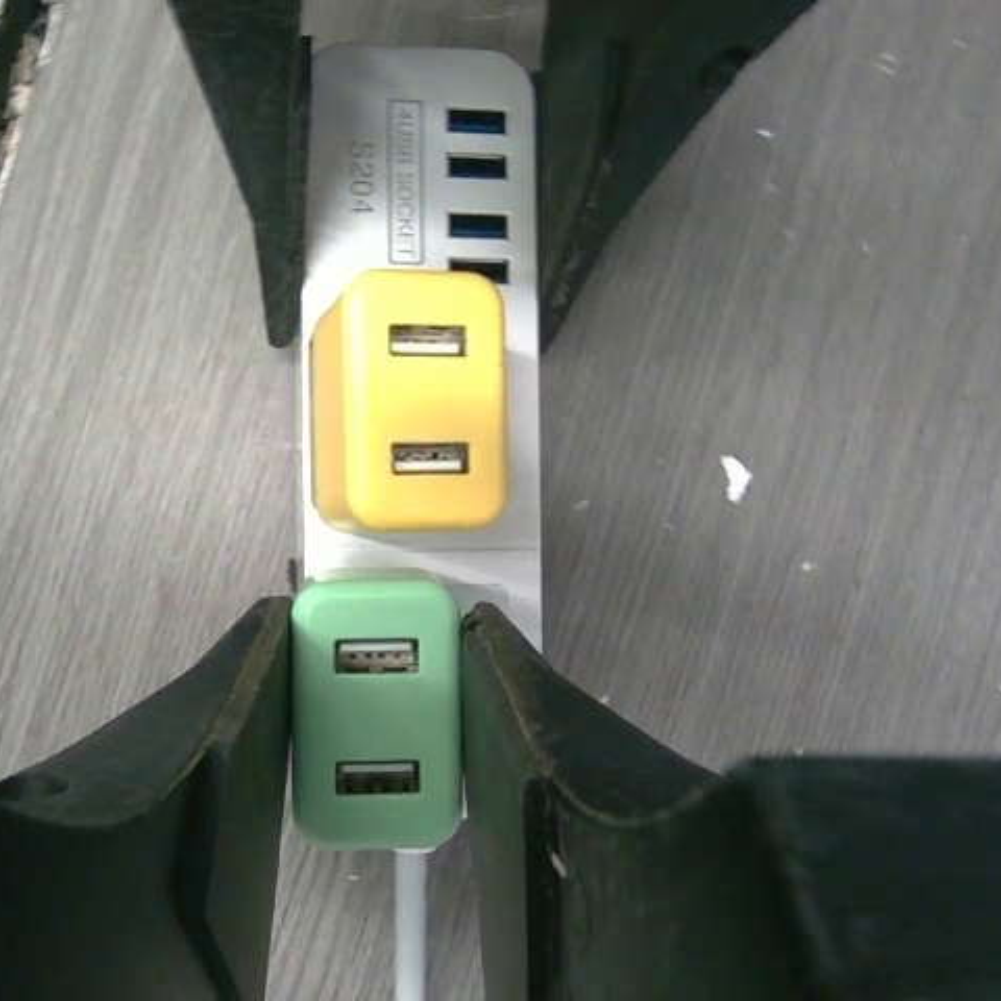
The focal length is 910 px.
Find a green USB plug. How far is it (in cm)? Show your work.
Location: (374, 620)
Opposite edges: (377, 572), (377, 847)
Size in the image = 847 - 572 = 275 px
True size ≈ 4.0 cm
Depth = focal length × true size / size in the image = 910 × 4.0 / 275 = 13.2 cm
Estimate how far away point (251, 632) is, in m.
0.127
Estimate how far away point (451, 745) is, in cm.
13.1
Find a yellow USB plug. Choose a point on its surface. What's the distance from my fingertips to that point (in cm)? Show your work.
Where the fingertips would meet: at (373, 621), depth ≈ 14.9 cm
Yellow USB plug: at (411, 334), depth ≈ 14.1 cm
Ahead = object depth - fingertip depth = 14.1 - 14.9 = -0.8 cm
Right of the fingertips ≈ 0.6 cm
Down from the fingertips ≈ -4.6 cm
Total distance = √(ahead² + right² + down²) = √((-0.8)² + 0.6² + (-4.6)²) = 4.7 cm
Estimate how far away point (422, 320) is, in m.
0.138
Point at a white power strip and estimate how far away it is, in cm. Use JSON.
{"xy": [424, 115], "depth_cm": 18.3}
